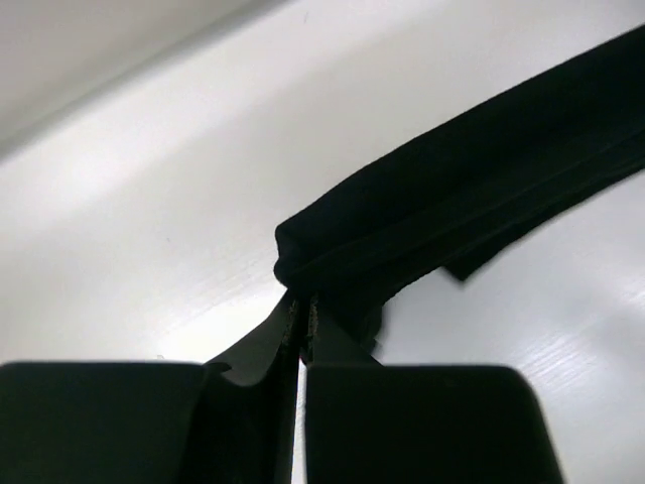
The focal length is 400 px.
### Estimate depth: the spot at pixel (508,389).
The distance between the lens and the spot at pixel (508,389) is 0.03 m.

### Estimate depth: the spot at pixel (643,189).
The distance between the lens and the spot at pixel (643,189) is 0.44 m.

### Estimate depth: the spot at pixel (446,25).
The distance between the lens and the spot at pixel (446,25) is 0.47 m.

